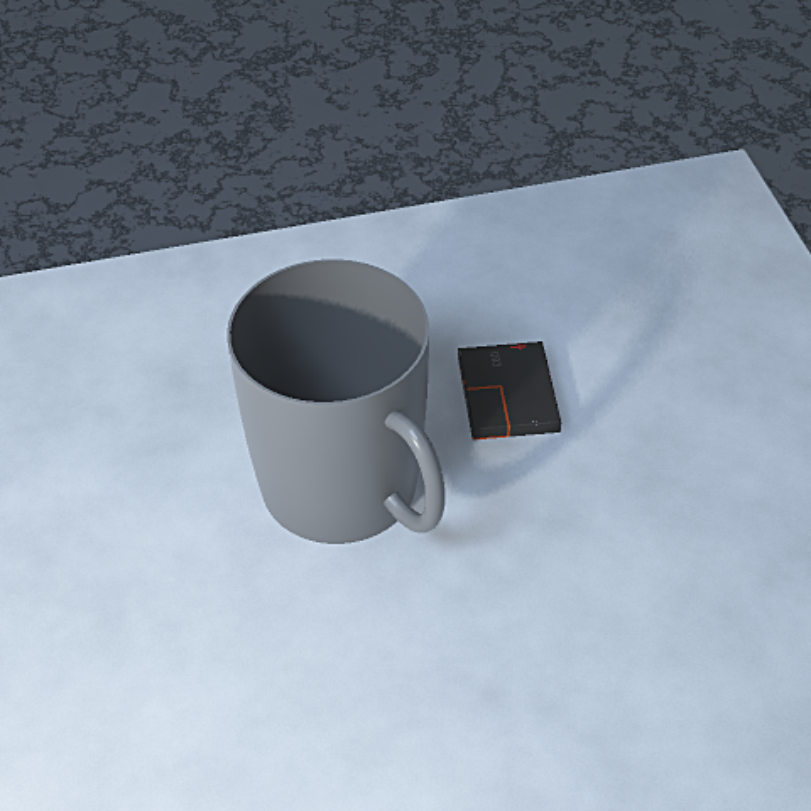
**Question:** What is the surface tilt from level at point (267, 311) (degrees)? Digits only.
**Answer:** 89

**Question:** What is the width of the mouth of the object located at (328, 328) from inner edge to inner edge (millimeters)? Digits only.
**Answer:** 97

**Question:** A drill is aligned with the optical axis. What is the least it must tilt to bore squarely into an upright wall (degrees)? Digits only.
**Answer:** 49

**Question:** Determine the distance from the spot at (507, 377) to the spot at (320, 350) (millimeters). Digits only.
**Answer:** 118

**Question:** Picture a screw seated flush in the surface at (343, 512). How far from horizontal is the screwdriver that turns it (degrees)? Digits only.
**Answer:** 5

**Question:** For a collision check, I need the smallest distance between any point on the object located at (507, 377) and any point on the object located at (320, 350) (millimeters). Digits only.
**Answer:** 36

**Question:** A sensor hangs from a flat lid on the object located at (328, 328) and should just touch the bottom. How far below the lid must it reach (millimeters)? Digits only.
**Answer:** 116

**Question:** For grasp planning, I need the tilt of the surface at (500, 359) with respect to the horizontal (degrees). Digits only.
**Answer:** 0

